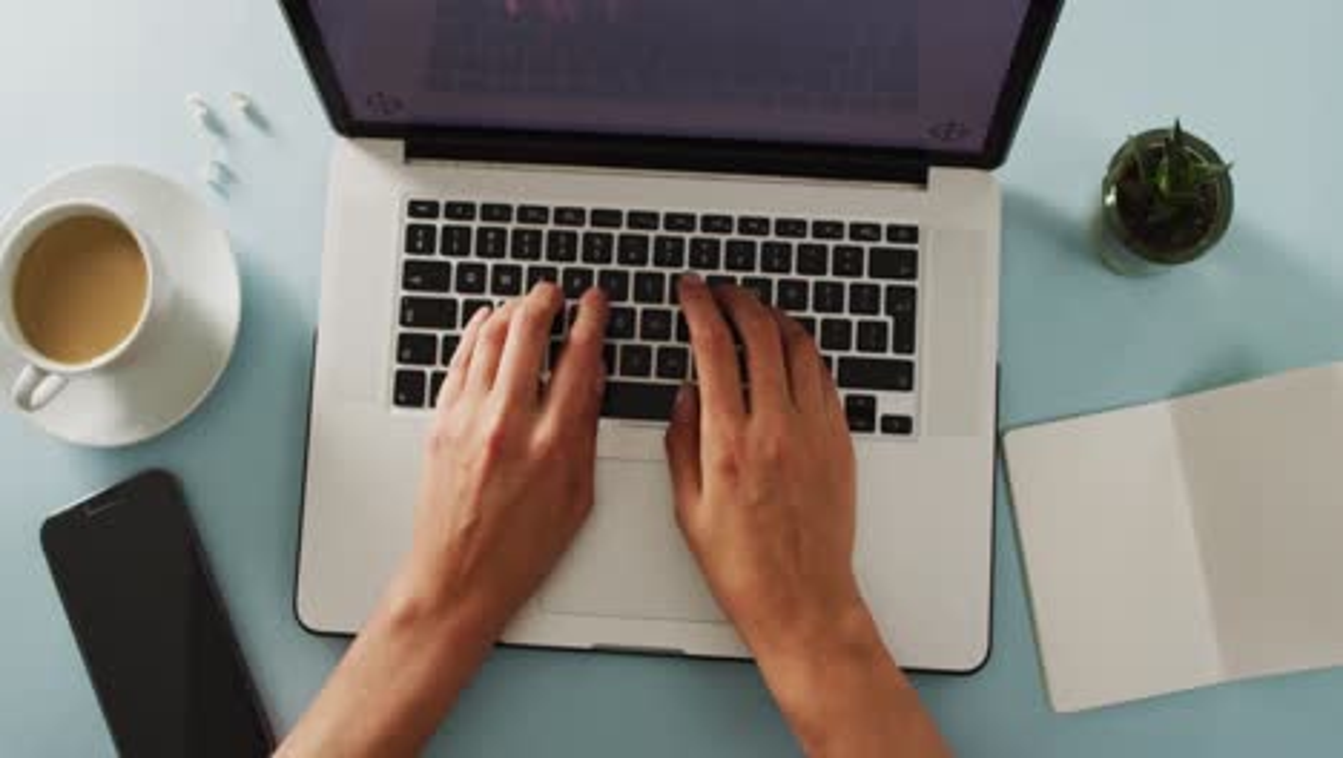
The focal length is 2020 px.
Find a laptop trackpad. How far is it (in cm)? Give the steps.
Location: (629, 555)
Edge pixels: (627, 460), (632, 618)
Size in the image = sqrt((632 - 627)^2 + (618 - 460)^2) = 158 px
Physical size: about 8.1 cm
Distance from the camera = focal length * physical size / size in the image = 2020 * 8.1 / 158 = 103.6 cm
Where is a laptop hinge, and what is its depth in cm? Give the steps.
Location: (675, 156)
Edge pixels: (406, 144), (928, 167)
Size in the image = sqrt((928 - 406)^2 + (167 - 144)^2) = 523 px
Physical size: about 27.1 cm
Distance from the camera = focal length * physical size / size in the image = 2020 * 27.1 / 523 = 104.7 cm
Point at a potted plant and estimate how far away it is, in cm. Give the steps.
Location: (1163, 202)
Edge pixels: (1126, 274), (1198, 139)
Size in the image = sqrt((1198 - 1126)^2 + (274 - 139)^2) = 153 px
Physical size: about 7.9 cm
Distance from the camera = focal length * physical size / size in the image = 2020 * 7.9 / 153 = 104.3 cm
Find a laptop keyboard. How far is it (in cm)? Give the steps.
Location: (644, 297)
Edge pixels: (403, 274), (913, 314)
Size in the image = sqrt((913 - 403)^2 + (314 - 274)^2) = 512 px
Physical size: about 26.6 cm
Distance from the camera = focal length * physical size / size in the image = 2020 * 26.6 / 512 = 104.9 cm
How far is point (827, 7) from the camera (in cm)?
92.6
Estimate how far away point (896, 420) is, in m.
1.040
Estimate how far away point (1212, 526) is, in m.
1.050
